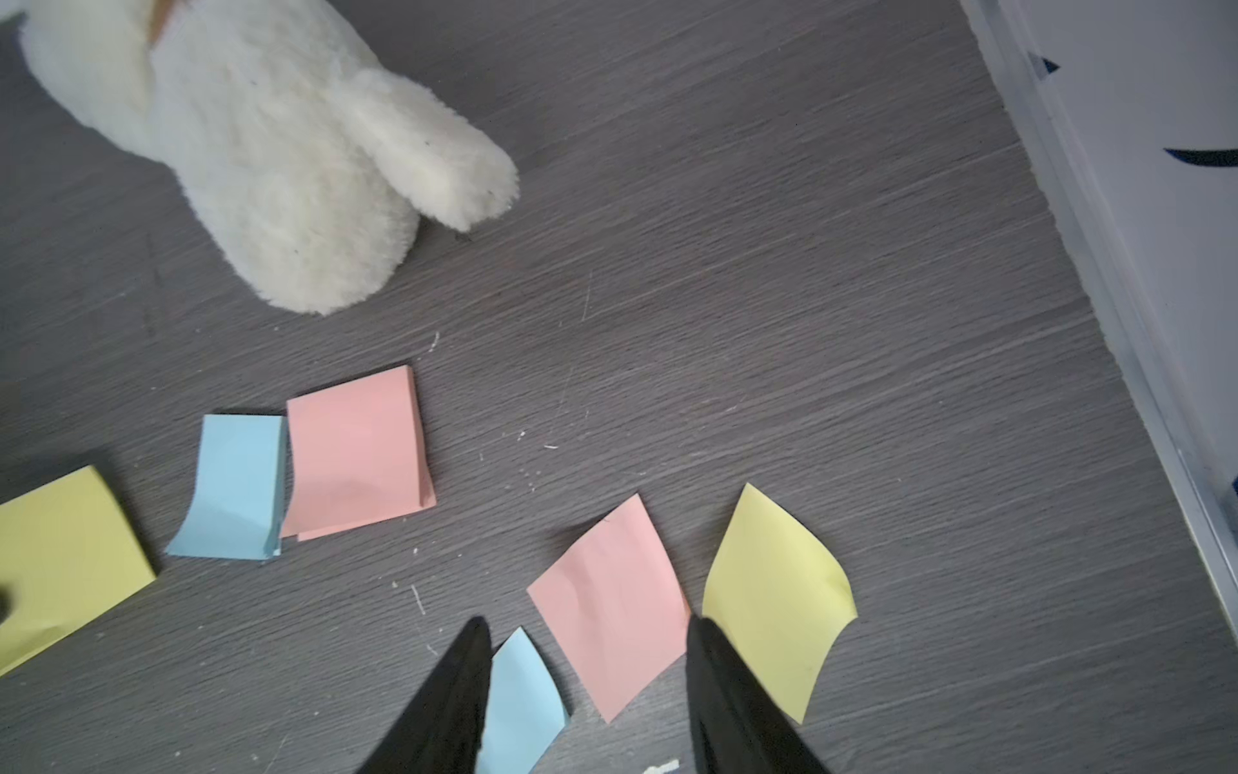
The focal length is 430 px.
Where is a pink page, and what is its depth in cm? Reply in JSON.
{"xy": [608, 595], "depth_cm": 22.6}
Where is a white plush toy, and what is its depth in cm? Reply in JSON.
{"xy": [311, 149], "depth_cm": 16.6}
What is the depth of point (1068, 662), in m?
0.208
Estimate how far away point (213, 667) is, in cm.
26.1
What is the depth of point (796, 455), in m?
0.230
